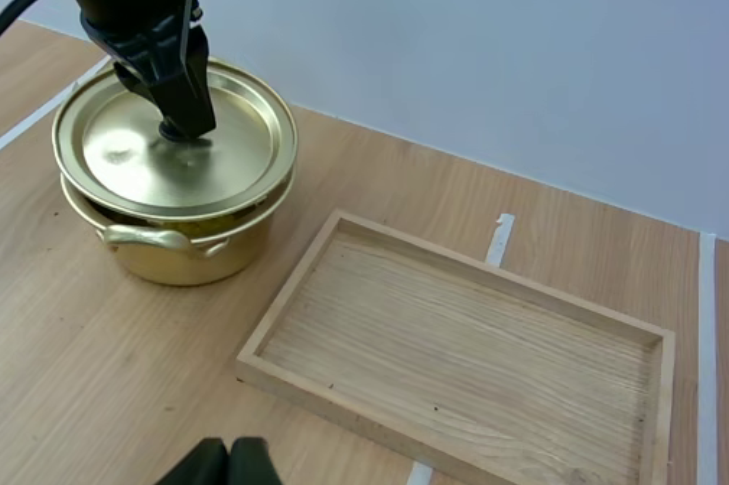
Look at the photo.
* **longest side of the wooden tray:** 0.26 meters
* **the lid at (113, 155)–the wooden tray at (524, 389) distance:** 0.32 meters
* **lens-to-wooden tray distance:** 0.37 meters
